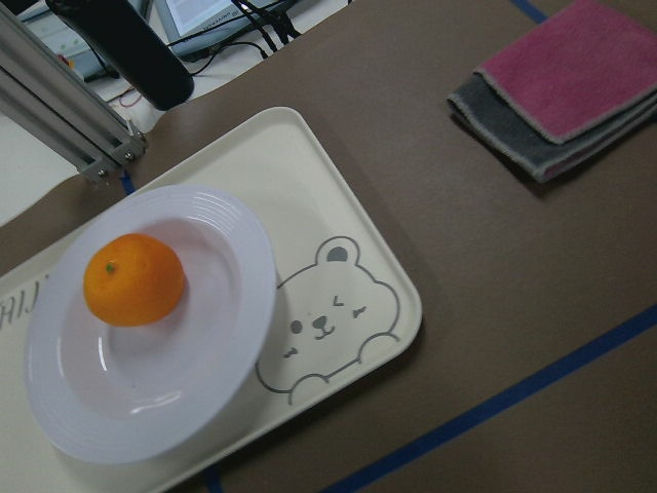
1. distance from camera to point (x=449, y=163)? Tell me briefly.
From the lens, point (x=449, y=163) is about 37.2 cm away.
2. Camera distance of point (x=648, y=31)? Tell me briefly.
In camera coordinates, point (x=648, y=31) has a depth of 35.4 cm.
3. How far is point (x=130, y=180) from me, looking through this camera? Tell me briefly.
Point (x=130, y=180) sits 45.5 cm from the camera.
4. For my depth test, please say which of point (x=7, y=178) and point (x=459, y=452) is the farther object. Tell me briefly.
Between point (x=7, y=178) and point (x=459, y=452), the object deeper in the scene is point (x=7, y=178).
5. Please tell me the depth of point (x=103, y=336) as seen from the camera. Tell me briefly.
The camera is separated from point (x=103, y=336) by 37.8 cm.
